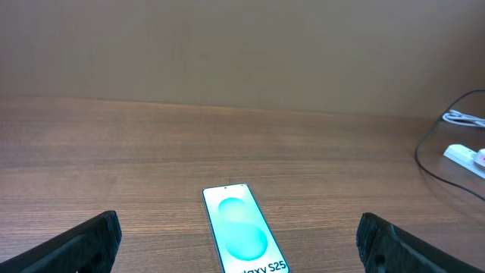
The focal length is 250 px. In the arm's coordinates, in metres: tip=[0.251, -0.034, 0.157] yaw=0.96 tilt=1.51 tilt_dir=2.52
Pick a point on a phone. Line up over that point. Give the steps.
Phone: pixel (250, 253)
Spot straight below the gripper: below the image
Gap right in the image: about 0.032 m
Gap up in the image: about 0.109 m
Image right, in the arm's axes = (cos(yaw), sin(yaw)) = (cos(0.96), sin(0.96)) = (0.574, 0.819)
Image up, in the arm's axes = (-sin(yaw), cos(yaw)) = (-0.819, 0.574)
Move = gap right * image right + gap up * image up = 0.032 * (0.574, 0.819) + 0.109 * (-0.819, 0.574) = (-0.071, 0.089) m
Goal = tip + move = (0.251, -0.034) + (-0.071, 0.089) = (0.180, 0.055) m
Distance to move = sqrt((-0.071)^2 + 0.089^2) = 0.114 m
Lined up before moving (within 0.02 m)? 0.114 >= 0.02, so no
